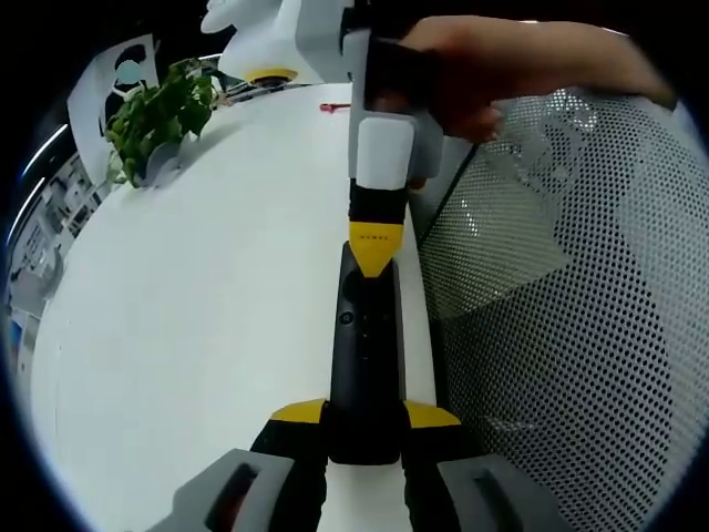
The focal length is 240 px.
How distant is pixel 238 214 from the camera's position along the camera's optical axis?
0.23 metres

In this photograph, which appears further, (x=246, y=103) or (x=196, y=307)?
(x=246, y=103)

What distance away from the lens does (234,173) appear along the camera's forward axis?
29.6cm

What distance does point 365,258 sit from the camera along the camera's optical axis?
0.431 feet

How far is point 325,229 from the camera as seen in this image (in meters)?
0.21

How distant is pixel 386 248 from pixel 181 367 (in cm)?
17.8

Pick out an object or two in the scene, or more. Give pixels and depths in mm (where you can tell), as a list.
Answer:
- white table [201,300]: 167 mm
- black remote [366,366]: 124 mm
- plant [154,116]

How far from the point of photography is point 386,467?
0.333 ft

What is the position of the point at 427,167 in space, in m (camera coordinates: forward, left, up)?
(0.099, -0.029, 0.055)

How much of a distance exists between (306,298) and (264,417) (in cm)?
8.9

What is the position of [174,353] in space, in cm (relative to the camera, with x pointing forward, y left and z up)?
(13.9, 15.9, -5.6)

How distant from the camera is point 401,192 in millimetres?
99

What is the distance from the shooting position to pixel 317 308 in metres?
0.16

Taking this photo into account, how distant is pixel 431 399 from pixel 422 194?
198 mm

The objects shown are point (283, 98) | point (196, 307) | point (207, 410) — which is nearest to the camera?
point (207, 410)

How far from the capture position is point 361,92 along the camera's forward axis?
0.07m

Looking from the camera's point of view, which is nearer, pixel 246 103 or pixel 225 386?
pixel 225 386

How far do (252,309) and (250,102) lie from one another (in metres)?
1.22
